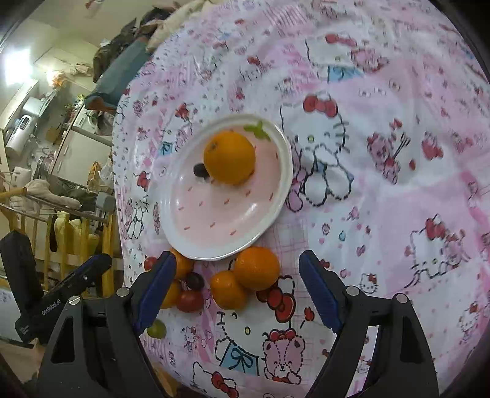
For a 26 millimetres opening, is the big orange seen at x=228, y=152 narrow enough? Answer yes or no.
No

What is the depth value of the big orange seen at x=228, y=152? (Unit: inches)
About 7.8 inches

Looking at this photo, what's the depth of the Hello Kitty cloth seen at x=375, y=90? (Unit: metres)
About 0.141 metres

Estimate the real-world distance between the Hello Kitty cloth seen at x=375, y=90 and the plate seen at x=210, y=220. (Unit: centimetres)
About 26.3 centimetres

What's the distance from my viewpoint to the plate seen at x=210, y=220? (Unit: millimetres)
About 242 millimetres

